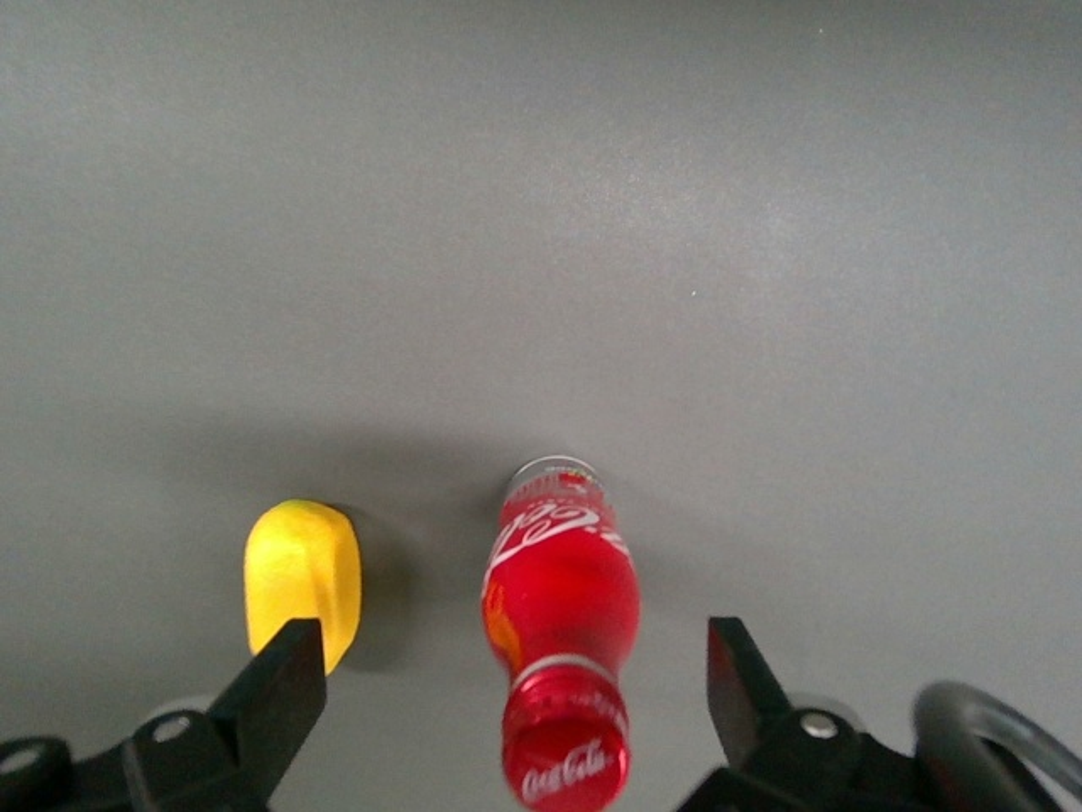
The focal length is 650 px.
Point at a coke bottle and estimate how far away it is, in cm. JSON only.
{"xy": [563, 628], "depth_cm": 15.9}
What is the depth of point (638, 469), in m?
0.308
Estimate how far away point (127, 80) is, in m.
0.281
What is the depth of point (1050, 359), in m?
0.305
